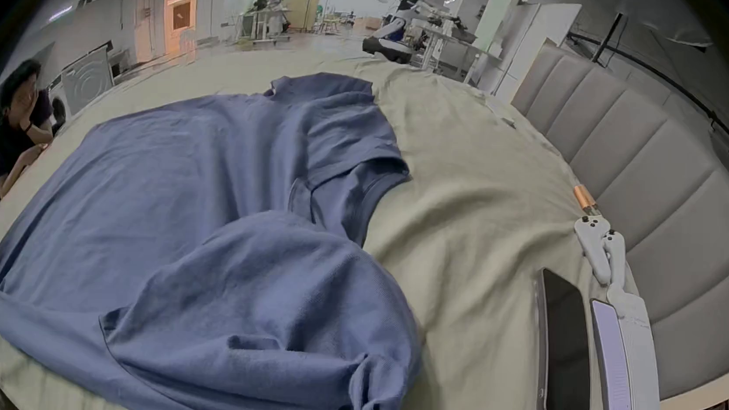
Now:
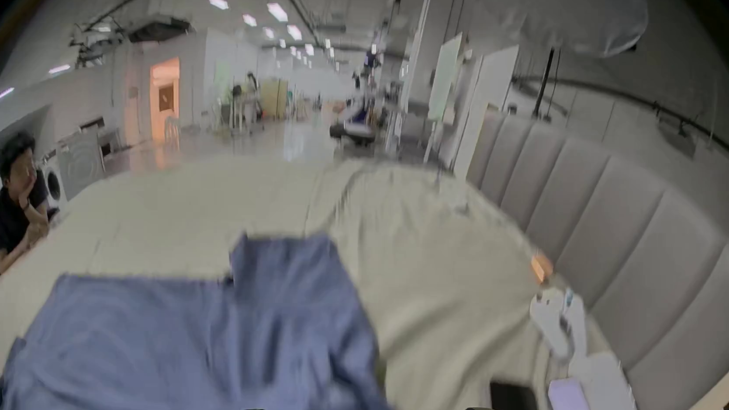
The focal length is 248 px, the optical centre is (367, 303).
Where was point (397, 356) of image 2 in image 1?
[449, 220]
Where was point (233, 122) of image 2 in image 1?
[256, 32]
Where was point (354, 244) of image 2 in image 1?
[399, 118]
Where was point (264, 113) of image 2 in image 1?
[291, 25]
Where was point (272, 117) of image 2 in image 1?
[299, 29]
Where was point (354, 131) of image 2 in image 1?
[390, 46]
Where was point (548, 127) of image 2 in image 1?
[608, 74]
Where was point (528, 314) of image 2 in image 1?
[573, 229]
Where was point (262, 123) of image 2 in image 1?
[288, 34]
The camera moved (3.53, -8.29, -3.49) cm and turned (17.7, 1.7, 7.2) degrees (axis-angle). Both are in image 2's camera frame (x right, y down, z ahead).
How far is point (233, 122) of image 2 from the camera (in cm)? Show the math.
Same point in image 1: (256, 32)
Lens distortion: too large to triangulate
Estimated depth: about 403.8 cm
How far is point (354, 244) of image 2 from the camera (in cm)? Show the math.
Same point in image 1: (399, 118)
Lens distortion: too large to triangulate
Estimated depth: about 44.3 cm
